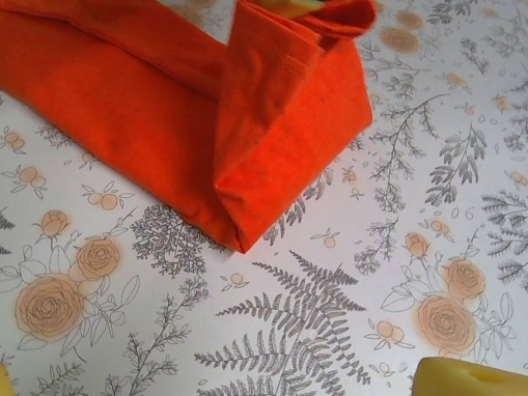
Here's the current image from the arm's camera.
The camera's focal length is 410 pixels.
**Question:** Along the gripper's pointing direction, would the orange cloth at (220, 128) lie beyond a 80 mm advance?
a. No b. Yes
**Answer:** b

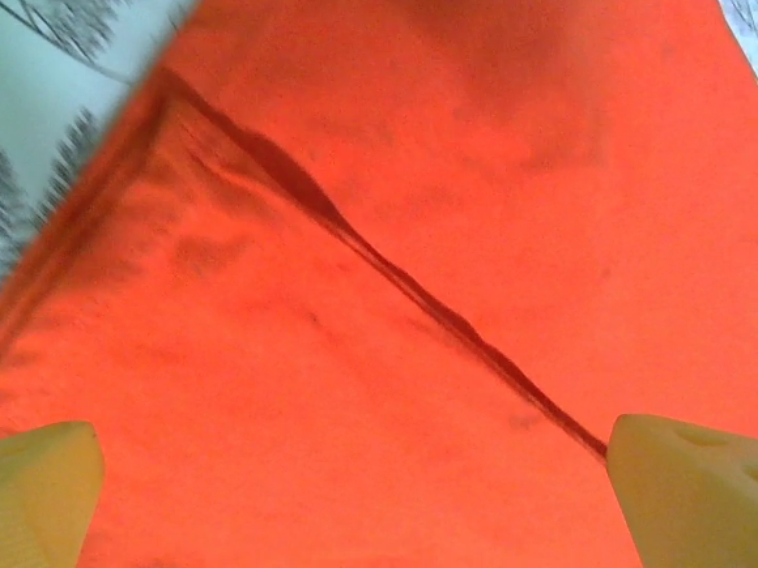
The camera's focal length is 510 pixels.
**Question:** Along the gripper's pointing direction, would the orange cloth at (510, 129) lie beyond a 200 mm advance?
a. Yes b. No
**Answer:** b

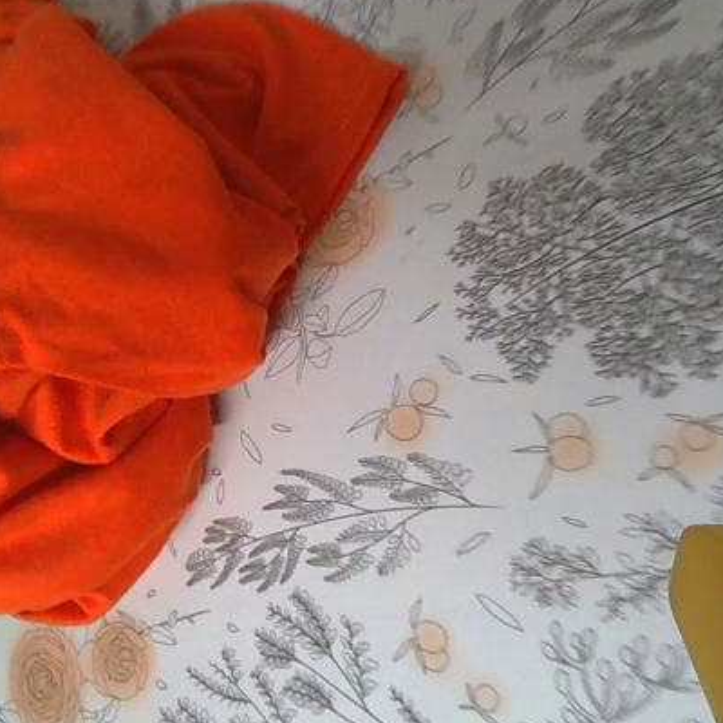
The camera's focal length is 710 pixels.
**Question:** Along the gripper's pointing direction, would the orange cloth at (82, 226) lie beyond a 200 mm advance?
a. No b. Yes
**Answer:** a

